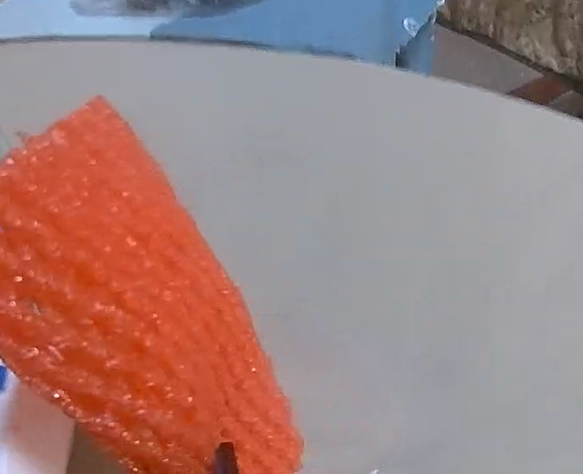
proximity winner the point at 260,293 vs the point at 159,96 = the point at 260,293
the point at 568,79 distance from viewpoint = 185.0 centimeters
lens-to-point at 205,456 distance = 9.5 centimeters
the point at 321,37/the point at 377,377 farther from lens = the point at 321,37
